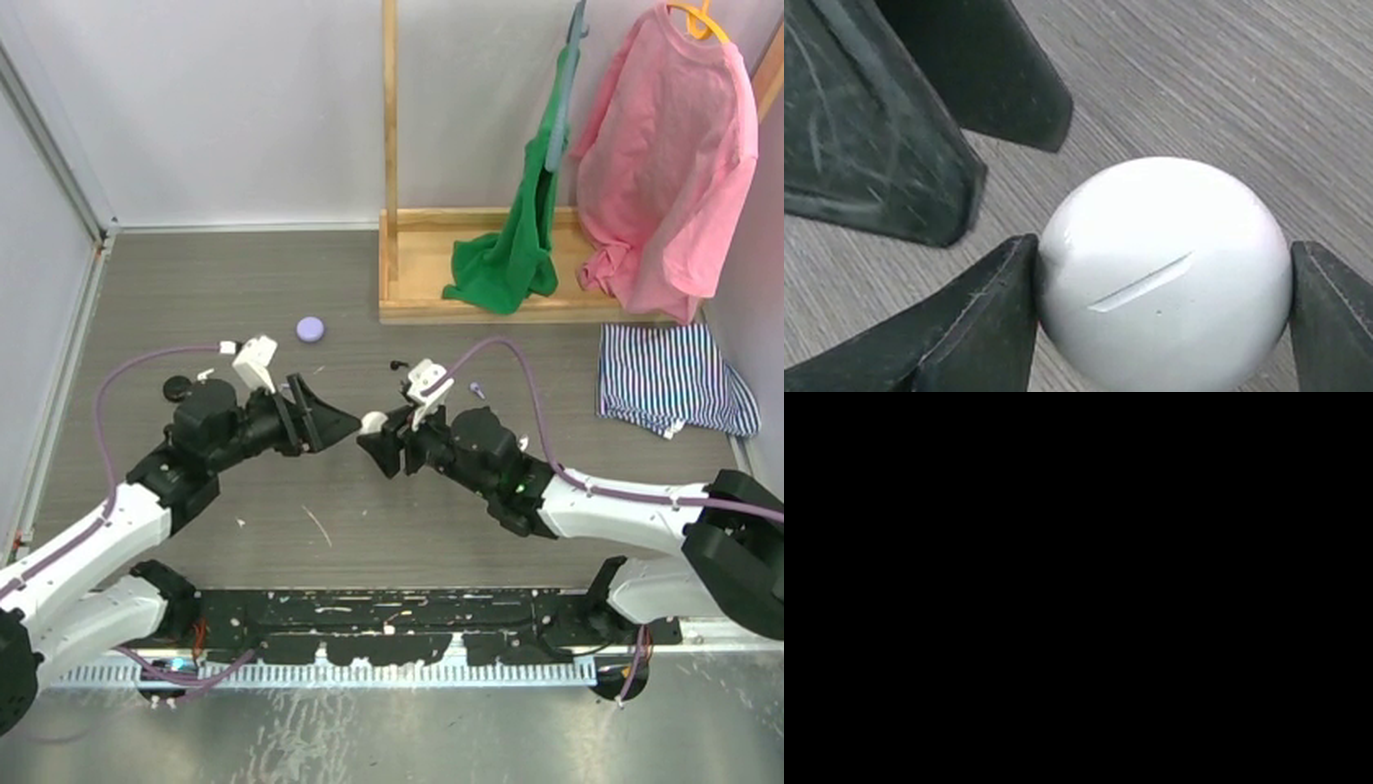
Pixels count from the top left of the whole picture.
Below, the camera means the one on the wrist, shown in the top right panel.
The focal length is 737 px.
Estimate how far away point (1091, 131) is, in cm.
34.0
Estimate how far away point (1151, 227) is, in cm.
12.9
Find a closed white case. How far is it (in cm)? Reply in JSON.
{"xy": [1157, 254], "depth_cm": 12.9}
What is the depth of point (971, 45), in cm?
15.6
